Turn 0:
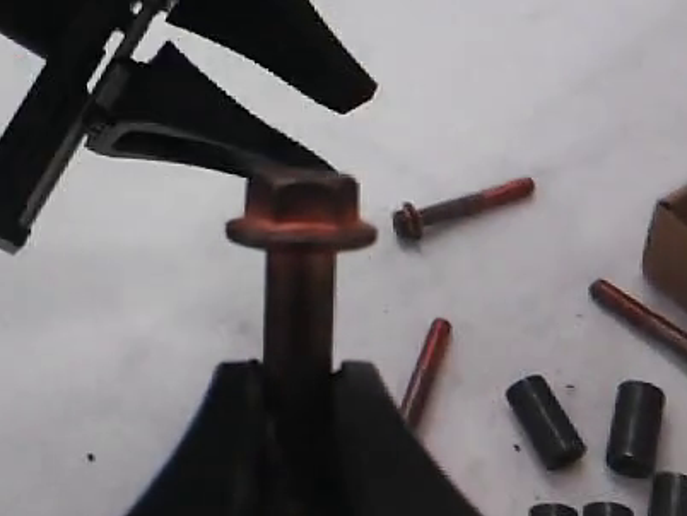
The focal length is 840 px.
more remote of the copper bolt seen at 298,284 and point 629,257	point 629,257
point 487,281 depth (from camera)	41.4 cm
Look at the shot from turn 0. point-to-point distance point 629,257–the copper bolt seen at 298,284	34.0 cm
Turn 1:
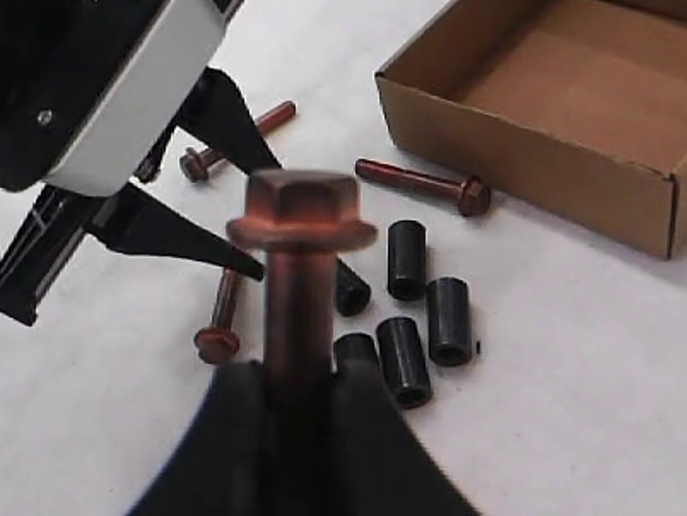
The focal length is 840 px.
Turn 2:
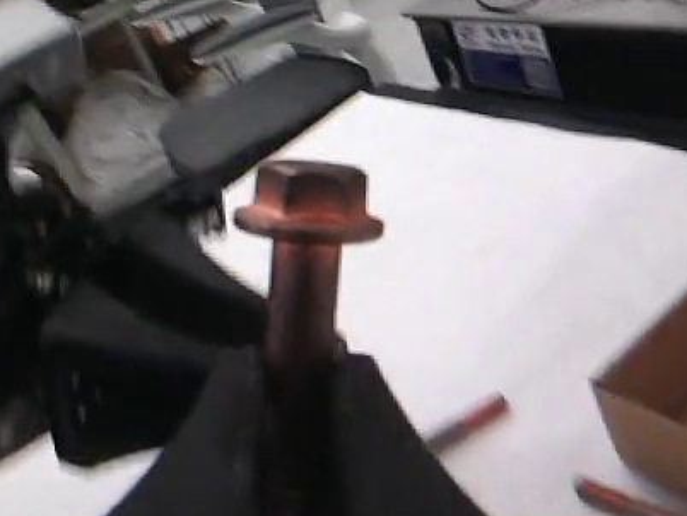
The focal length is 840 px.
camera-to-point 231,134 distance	166.9 cm
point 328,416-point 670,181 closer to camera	point 328,416
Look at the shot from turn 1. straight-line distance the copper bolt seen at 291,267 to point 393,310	27.9 cm
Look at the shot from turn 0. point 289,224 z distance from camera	10.3 cm
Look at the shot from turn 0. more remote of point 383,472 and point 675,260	point 675,260
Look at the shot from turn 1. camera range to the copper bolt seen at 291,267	10.4 cm
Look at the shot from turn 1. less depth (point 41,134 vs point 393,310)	point 41,134
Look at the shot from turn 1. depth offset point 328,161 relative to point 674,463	13.3 cm
